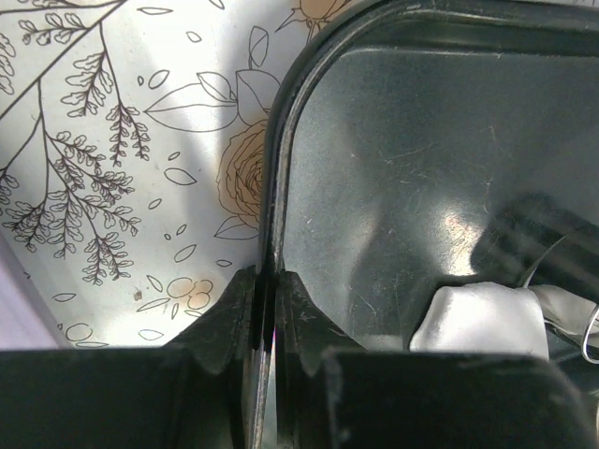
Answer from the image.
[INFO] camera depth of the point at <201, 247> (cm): 13.5
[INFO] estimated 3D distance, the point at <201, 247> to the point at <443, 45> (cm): 10.4
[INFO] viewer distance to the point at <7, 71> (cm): 8.9
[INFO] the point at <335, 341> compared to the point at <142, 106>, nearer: point at <335, 341>
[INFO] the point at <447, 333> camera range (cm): 20.7
